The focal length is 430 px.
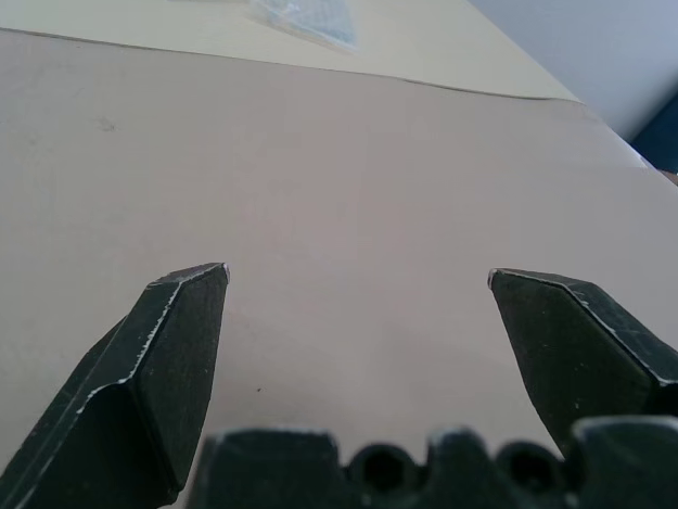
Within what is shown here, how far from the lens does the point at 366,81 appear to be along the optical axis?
0.292m

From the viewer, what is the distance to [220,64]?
0.805ft

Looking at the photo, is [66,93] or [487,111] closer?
[66,93]

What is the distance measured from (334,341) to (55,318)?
0.257 feet

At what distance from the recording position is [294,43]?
0.299 meters

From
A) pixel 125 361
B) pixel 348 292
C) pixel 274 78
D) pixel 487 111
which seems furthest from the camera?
pixel 487 111

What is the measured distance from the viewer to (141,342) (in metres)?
0.061

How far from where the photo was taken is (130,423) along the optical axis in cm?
5.8

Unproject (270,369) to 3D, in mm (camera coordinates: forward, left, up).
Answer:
(117, 19, -32)

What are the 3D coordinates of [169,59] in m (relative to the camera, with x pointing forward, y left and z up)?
(0.231, 0.093, 0.108)

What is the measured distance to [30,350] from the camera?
107mm

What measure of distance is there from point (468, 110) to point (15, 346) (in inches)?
11.80

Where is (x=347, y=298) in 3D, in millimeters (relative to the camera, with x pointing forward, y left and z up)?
(146, -3, -15)

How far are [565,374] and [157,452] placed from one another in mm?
68

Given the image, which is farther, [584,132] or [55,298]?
[584,132]

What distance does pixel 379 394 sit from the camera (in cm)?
12.0

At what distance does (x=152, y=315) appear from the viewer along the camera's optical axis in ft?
0.217

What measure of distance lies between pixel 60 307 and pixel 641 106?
44.84 inches

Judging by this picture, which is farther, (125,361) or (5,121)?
(5,121)

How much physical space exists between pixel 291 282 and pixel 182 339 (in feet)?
0.244

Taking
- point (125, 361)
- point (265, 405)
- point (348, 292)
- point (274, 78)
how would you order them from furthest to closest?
point (274, 78), point (348, 292), point (265, 405), point (125, 361)

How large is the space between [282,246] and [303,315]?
0.032 metres

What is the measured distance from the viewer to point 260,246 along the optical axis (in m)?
0.153
